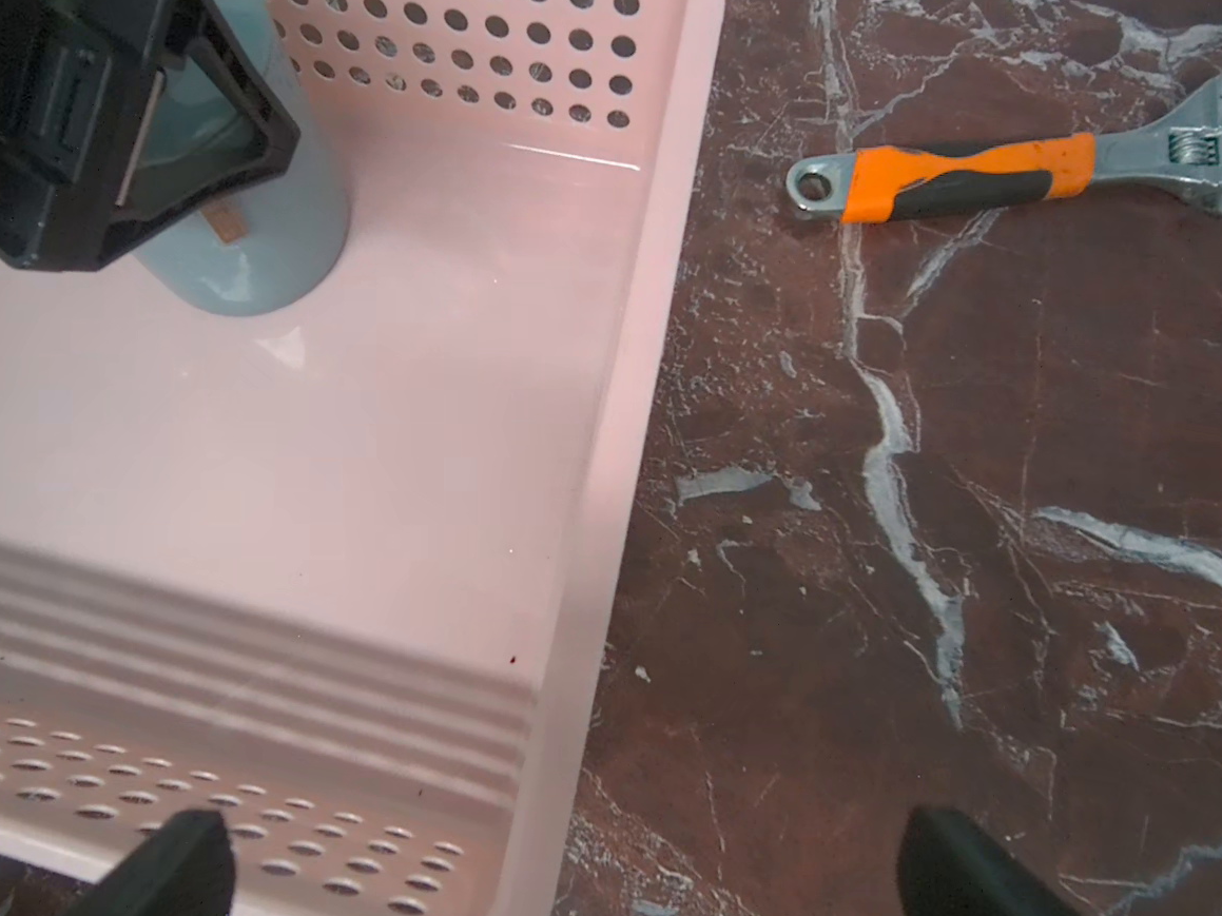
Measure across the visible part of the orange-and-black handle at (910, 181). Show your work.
Real span ~ 11.4 cm
Opposite edges: (788, 192), (1093, 167)
Span in pixels = sqrt((1093 - 788)**2 + (192 - 167)**2) = 306 px
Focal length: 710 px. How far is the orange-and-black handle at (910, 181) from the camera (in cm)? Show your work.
Distance from the camera = focal length * real span / span in pixels = 710 * 11.4 / 306 = 26.5 cm
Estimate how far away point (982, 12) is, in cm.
31.1
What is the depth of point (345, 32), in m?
0.27
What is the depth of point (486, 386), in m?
0.26
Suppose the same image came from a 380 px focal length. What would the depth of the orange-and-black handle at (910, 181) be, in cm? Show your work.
Distance from the camera = focal length * real span / span in pixels = 380 * 11.4 / 306 = 14.2 cm
